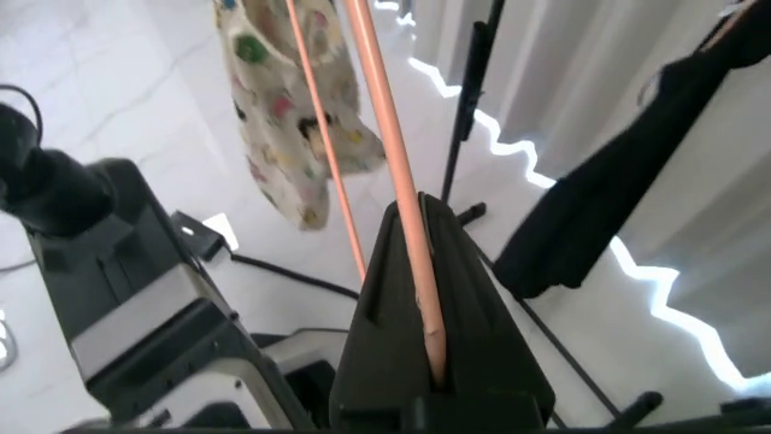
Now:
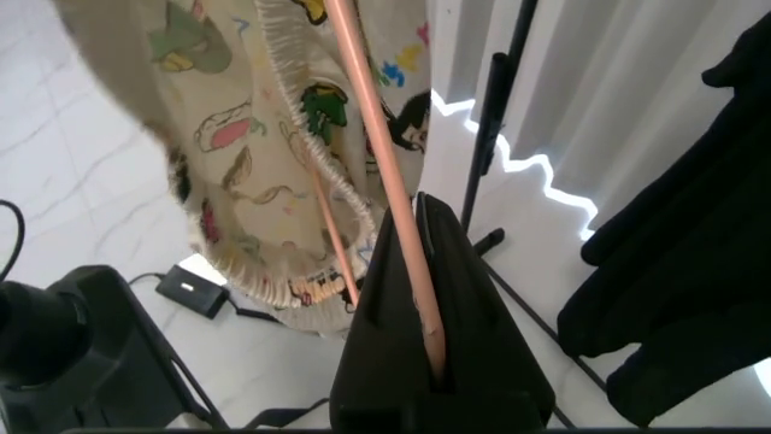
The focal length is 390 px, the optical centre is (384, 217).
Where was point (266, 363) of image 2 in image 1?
[254, 304]
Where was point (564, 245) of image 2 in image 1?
hidden
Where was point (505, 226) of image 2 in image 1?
[487, 200]
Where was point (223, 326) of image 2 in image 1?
[219, 268]
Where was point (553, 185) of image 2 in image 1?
[536, 169]
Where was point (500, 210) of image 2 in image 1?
[484, 186]
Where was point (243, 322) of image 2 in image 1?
[237, 267]
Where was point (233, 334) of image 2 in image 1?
[227, 276]
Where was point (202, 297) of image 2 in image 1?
[201, 240]
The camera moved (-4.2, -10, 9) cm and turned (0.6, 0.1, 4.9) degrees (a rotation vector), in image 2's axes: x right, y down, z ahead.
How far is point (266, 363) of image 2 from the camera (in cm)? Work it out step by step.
Same point in image 1: (254, 304)
Lens distortion: small
Corrected for the turn = (254, 304) rotated by (-0.6, -0.1, -4.9) degrees = (261, 319)
Disparity in y = 319 - 363 = -44 px
Pixels from centre = 319 - 217 = 102 px
Depth = (focal length · move down - pixels from centre · move ahead) / disparity = (390 · (-10) - 102 · 9) / (-44) = (-3900 - 918) / (-44) = -4818 / (-44) = 109.5 cm
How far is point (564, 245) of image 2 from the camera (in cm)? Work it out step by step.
Same point in image 1: hidden, so can't triangulate
Depth by eye ≈ 118.5 cm
